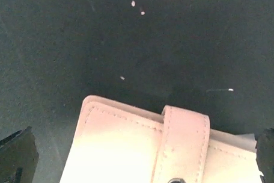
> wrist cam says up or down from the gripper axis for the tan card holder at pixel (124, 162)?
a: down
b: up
a
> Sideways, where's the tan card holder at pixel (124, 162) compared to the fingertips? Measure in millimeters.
10 millimetres to the left.
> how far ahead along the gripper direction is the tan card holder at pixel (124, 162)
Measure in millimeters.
7 millimetres.
